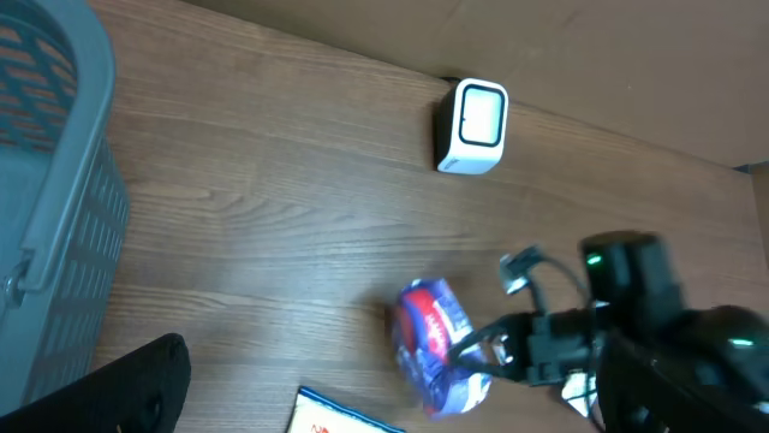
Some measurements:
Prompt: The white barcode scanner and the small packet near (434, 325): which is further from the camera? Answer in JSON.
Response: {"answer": "white barcode scanner"}

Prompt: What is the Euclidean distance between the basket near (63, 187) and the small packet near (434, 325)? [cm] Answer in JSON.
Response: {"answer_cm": 34.0}

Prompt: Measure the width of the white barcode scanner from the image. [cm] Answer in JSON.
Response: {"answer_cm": 10.5}

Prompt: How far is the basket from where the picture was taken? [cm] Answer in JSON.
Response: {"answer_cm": 20.1}

